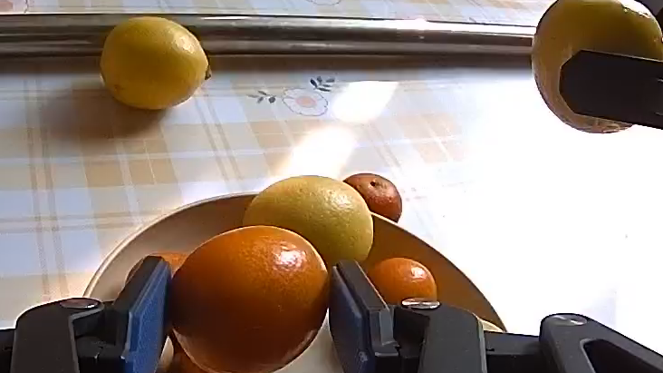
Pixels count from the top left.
### In standard pixel coordinates, does the round orange fruit near <251, 295> have a smaller x-coordinate than the smaller lemon near <150, 62>?
No

### Which way in the image would the smaller lemon near <150, 62> need to slide to cover the larger lemon near <321, 210>, left or right?
Right

### Assuming they are the same real size, which would fill less of this camera's frame, the smaller lemon near <150, 62> or the round orange fruit near <251, 295>?
The smaller lemon

### After a quarter turn clockwise of the image, which of the larger lemon near <321, 210> or the smaller lemon near <150, 62> lies closer to the right edge?
The smaller lemon

### Which of the larger lemon near <321, 210> or the round orange fruit near <251, 295> could the wrist camera touch with a longer straight move?
The larger lemon

